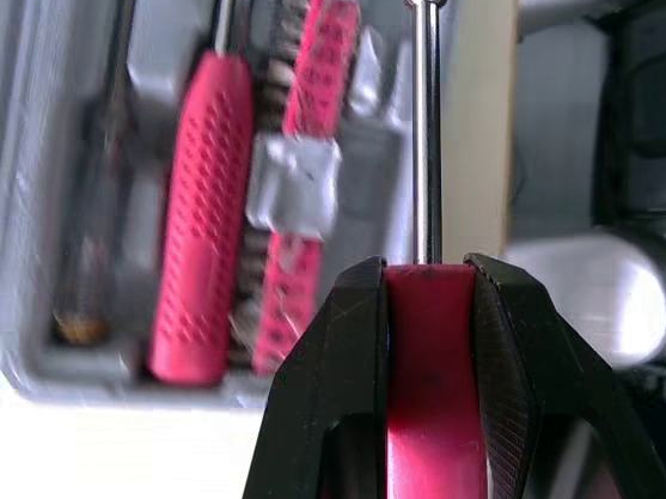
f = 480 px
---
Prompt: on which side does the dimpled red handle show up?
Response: Left

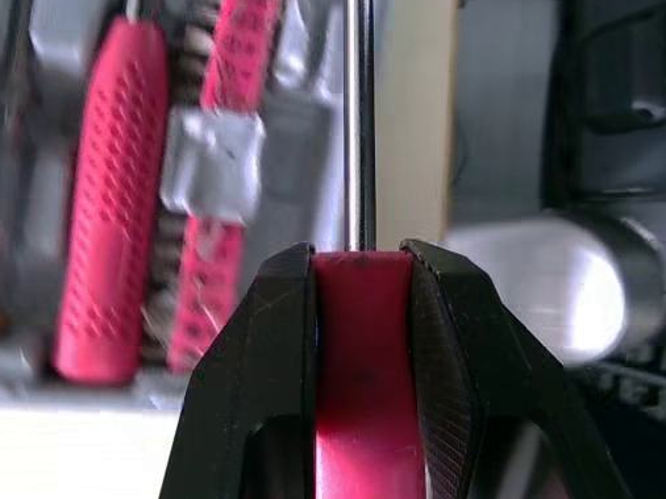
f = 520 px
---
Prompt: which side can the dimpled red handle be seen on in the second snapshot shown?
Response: Left

